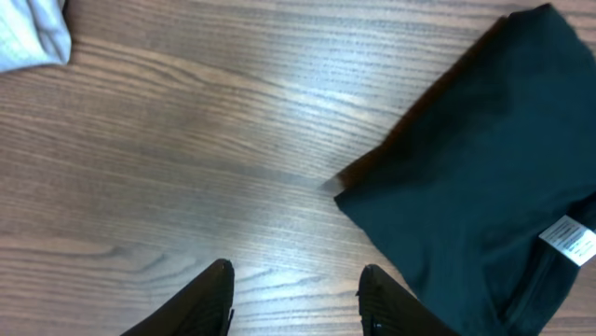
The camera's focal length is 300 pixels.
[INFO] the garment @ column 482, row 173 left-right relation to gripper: right
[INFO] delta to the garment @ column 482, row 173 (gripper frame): 16.1 cm right, 4.7 cm down and 16.3 cm forward
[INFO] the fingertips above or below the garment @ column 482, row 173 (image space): below
